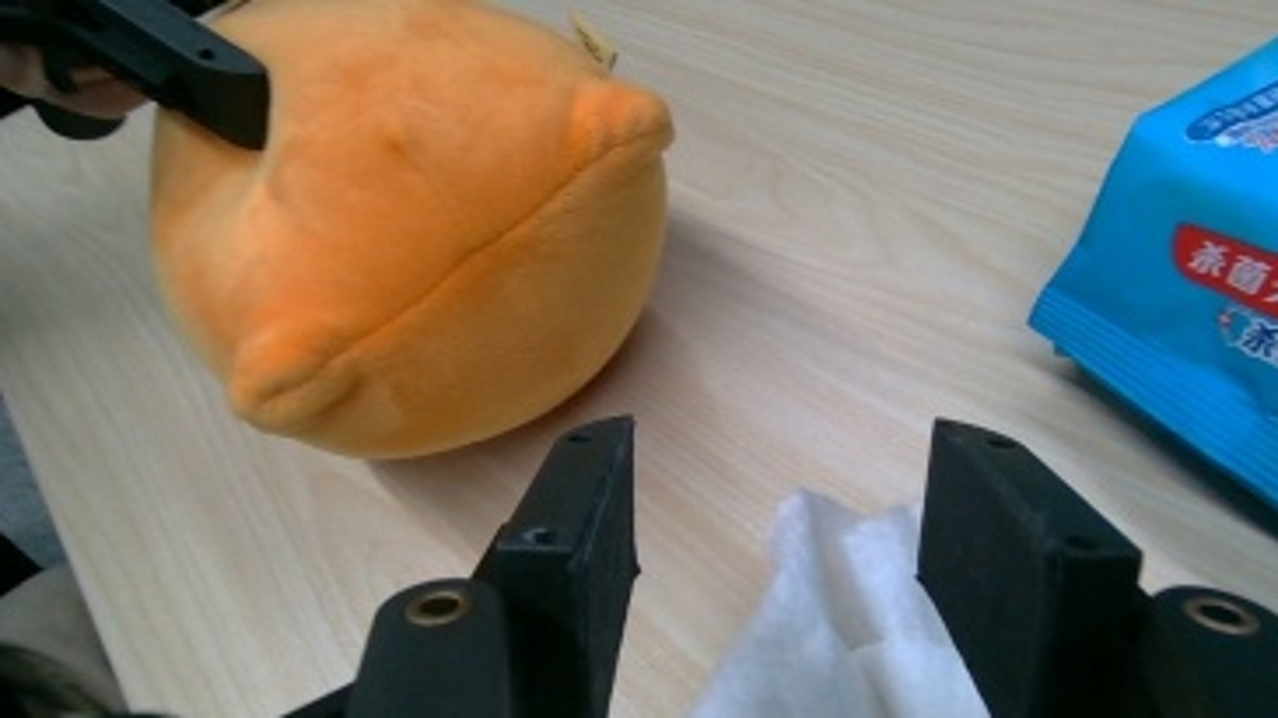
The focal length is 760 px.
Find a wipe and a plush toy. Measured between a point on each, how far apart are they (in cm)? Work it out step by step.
Wipe: pixel (1244, 295), depth ≈ 14.2 cm
Plush toy: pixel (404, 257), depth ≈ 15.7 cm
Gap in the image plane ≈ 16.4 cm
Depth gap = 15.7 - 14.2 = 1.5 cm
Total distance = sqrt(gap in the image plane^2 + depth gap^2) = sqrt(16.4^2 + 1.5^2) = 16.5 cm
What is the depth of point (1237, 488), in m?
0.167
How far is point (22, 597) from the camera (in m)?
0.349
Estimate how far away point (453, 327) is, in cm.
16.5
